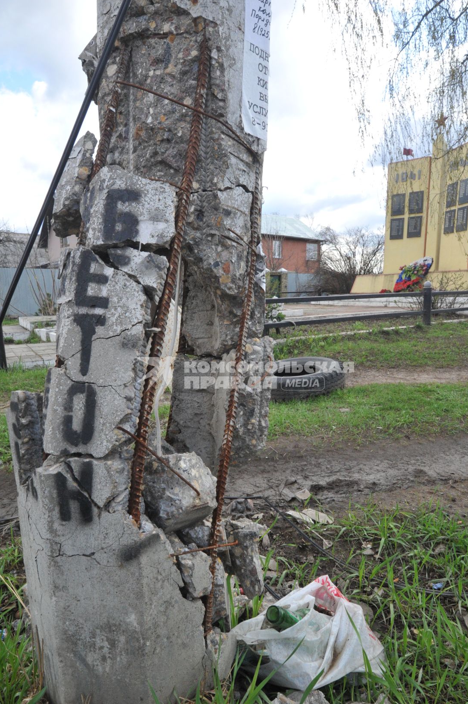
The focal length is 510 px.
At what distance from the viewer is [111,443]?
1528 mm

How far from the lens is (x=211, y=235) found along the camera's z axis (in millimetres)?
2038

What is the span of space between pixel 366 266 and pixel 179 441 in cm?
2391

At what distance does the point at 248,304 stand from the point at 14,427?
1012 millimetres

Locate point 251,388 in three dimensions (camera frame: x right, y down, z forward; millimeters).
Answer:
(84, 173, 2390)

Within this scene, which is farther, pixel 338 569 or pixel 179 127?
pixel 338 569

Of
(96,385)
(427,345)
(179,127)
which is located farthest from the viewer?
(427,345)

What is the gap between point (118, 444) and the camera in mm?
1537

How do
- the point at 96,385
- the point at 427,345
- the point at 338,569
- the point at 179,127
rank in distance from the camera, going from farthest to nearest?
1. the point at 427,345
2. the point at 338,569
3. the point at 179,127
4. the point at 96,385

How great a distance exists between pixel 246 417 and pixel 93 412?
1018 mm

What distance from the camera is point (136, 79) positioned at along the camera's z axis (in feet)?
6.72

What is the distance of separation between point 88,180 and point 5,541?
2.05 metres

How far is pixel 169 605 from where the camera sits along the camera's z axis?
154cm

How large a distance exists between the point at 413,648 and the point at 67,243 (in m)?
2.50

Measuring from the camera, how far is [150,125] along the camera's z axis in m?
2.02

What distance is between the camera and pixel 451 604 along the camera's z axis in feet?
7.35

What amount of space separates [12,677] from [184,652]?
2.00 feet

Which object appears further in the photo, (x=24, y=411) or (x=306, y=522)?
(x=306, y=522)

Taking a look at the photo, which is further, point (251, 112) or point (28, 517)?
point (251, 112)

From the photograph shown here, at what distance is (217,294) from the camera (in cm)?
221

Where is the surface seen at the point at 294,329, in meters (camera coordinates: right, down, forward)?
(1.13, -0.41, 9.49)

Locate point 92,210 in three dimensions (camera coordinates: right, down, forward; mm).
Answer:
(-446, -445, 1630)

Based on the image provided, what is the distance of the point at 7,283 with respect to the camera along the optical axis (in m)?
20.6
